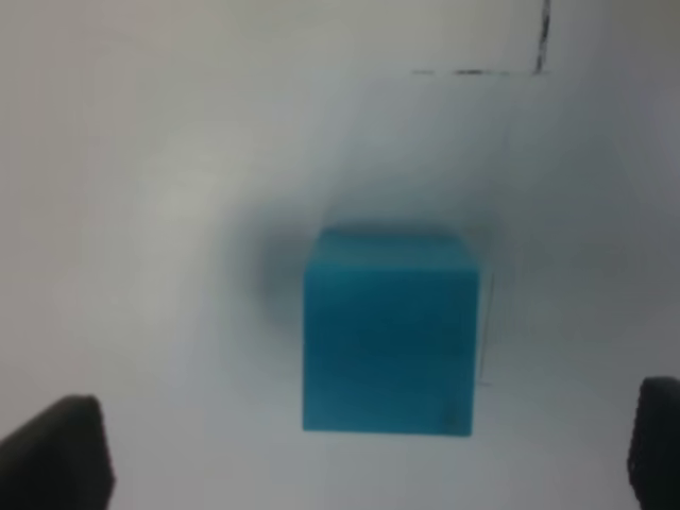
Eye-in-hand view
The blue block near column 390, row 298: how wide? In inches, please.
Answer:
1.6 in
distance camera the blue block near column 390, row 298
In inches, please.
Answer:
5.8 in
